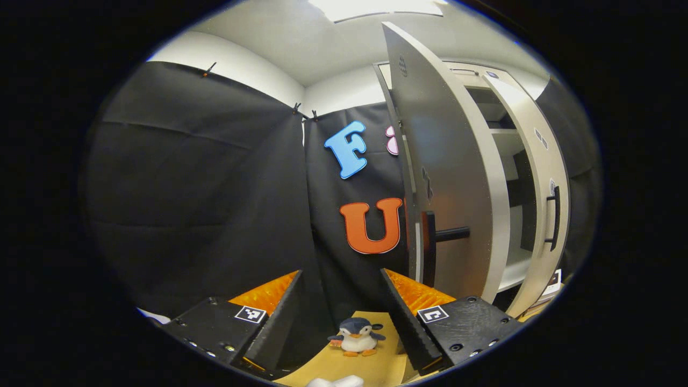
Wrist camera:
Seen from the camera, point 385,97 lies at a depth of 35 centimeters.
A string stretched from point 272,256 to point 385,97 would measure 79 centimeters.
Point 220,295 has a depth from the camera of 41 centimeters.
